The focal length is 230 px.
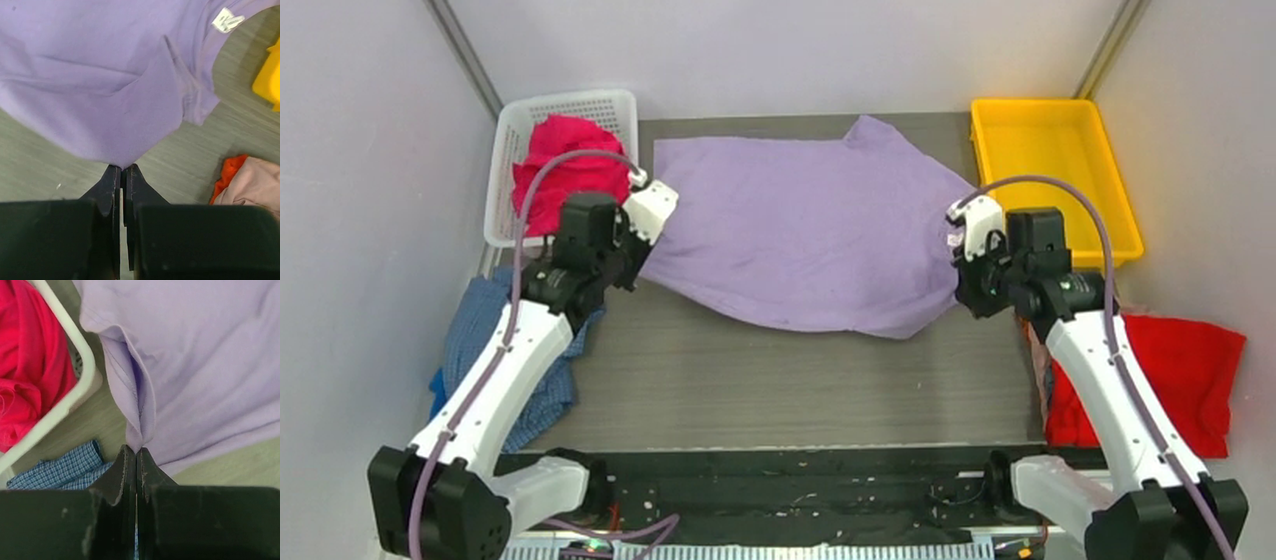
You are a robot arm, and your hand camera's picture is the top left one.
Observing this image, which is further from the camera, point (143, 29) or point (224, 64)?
point (224, 64)

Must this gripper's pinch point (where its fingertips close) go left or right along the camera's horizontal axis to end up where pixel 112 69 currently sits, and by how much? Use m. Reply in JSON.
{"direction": "left", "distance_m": 0.023}

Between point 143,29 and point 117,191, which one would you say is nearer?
point 117,191

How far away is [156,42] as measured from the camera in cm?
26.3

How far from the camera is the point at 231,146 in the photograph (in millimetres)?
308

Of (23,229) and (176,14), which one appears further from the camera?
(176,14)

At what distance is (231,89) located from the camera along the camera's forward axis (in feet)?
0.975

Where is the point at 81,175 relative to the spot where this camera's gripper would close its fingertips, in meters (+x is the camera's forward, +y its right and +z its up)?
(0.145, -0.067, -0.028)

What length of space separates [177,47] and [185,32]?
0.019m

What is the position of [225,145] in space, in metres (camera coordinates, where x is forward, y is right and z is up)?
(0.307, 0.113, -0.007)

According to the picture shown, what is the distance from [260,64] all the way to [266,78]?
38 millimetres

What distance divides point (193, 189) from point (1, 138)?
0.844ft

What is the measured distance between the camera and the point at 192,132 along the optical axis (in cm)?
30.0

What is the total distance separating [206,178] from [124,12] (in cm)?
23.1

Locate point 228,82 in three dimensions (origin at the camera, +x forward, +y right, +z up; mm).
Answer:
(295, 112, 73)

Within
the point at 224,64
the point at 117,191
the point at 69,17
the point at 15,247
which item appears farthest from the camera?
the point at 224,64

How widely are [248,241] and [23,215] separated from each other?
32 millimetres

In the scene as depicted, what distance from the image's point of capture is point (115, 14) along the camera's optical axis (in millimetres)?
263

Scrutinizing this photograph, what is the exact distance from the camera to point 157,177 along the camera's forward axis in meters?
0.304

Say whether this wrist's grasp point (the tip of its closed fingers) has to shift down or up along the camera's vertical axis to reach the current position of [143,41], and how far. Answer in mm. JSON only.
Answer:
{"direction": "up", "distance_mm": 133}

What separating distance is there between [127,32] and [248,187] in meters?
0.227

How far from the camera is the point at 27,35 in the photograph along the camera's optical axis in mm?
258

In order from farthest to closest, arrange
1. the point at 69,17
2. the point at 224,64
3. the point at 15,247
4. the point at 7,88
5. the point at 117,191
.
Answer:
the point at 224,64 > the point at 69,17 > the point at 7,88 > the point at 117,191 > the point at 15,247

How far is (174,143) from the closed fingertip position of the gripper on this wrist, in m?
0.161

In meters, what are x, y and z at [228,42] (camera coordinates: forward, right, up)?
(0.289, 0.111, 0.121)

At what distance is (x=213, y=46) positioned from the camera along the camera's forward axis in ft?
0.890

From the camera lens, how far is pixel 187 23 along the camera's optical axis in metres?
0.260
